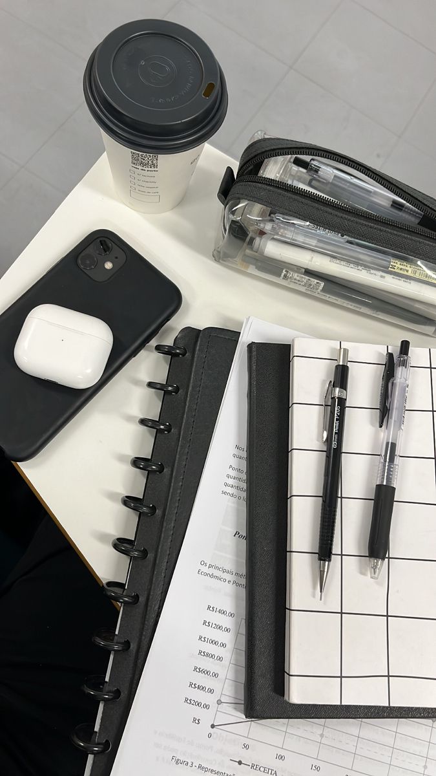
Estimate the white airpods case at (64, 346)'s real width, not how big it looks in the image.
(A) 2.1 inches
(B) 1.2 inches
(A) 2.1 inches
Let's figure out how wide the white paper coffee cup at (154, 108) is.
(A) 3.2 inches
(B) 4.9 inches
(A) 3.2 inches
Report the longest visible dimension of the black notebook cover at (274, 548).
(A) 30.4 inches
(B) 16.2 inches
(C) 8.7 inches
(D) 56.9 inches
(C) 8.7 inches
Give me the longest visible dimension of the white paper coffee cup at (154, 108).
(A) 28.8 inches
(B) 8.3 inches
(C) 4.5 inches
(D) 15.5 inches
(C) 4.5 inches
